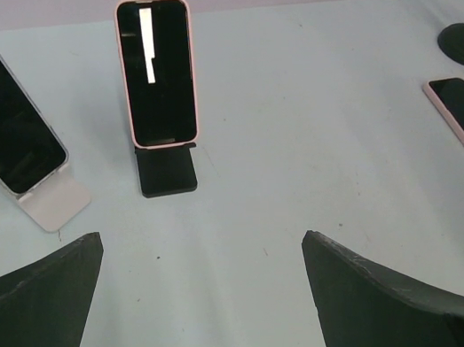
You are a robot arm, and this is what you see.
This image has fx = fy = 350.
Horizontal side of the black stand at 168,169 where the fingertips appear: right
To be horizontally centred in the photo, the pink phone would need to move right.
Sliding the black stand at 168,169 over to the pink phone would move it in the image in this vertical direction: up.
